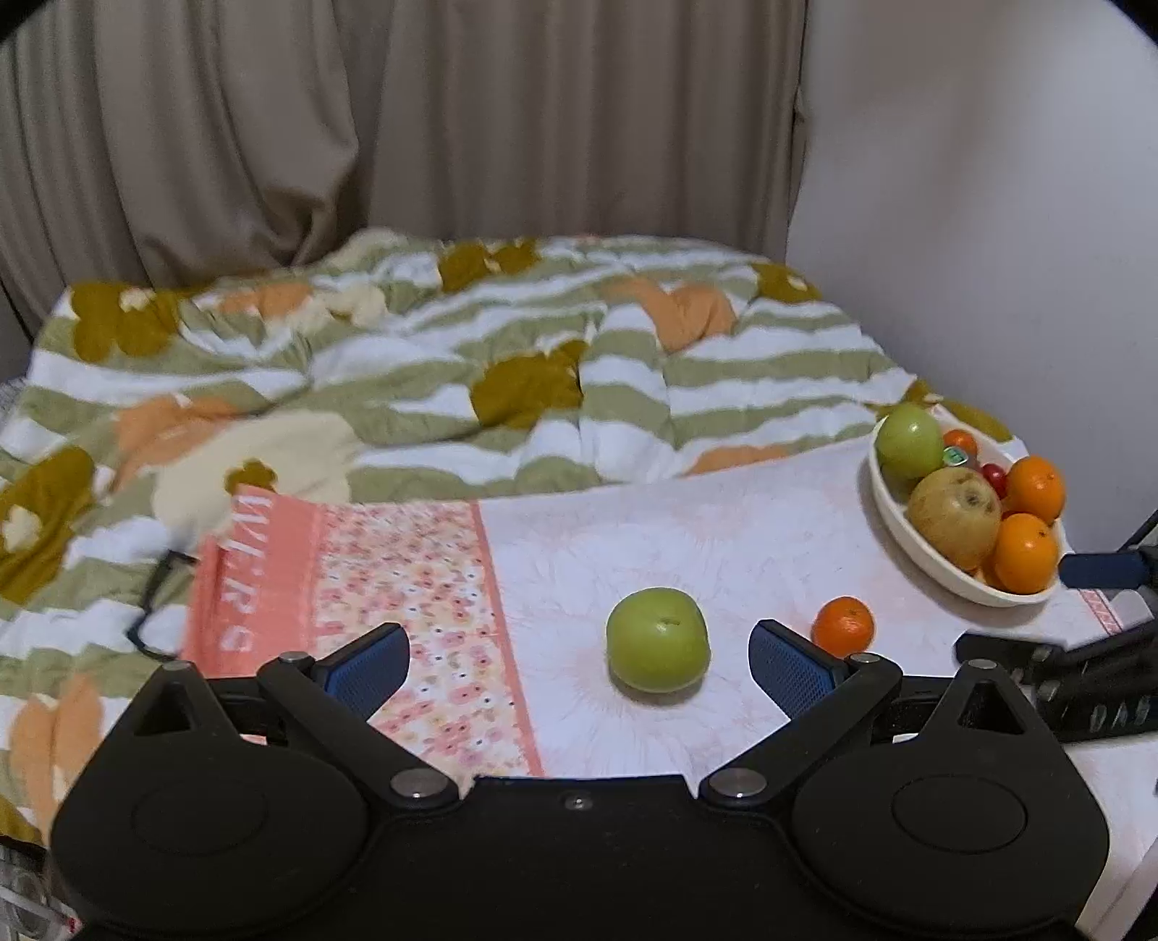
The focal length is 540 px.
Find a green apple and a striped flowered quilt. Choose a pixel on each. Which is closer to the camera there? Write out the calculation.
Green apple: at (657, 632), depth ≈ 23.8 cm
Striped flowered quilt: at (399, 367), depth ≈ 73.5 cm
Comparison: 23.8 < 73.5
Closer to the camera: green apple
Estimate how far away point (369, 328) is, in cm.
85.0
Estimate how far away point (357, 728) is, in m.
0.074
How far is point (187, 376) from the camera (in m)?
0.665
